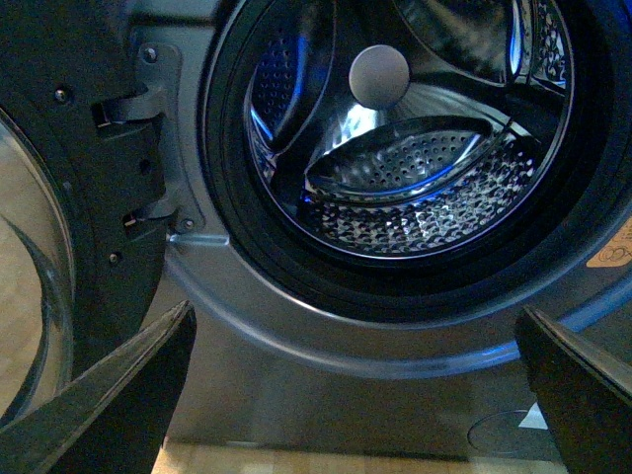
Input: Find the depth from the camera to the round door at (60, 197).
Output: Roughly 0.237 metres from the viewpoint.
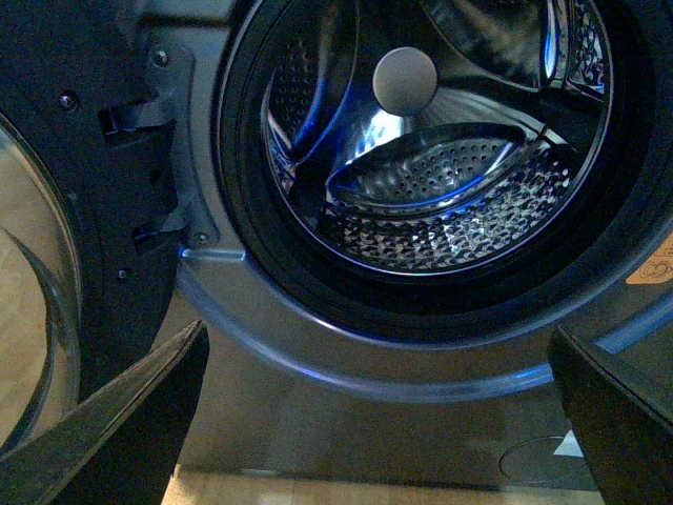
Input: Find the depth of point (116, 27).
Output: Roughly 0.249 metres from the viewpoint.
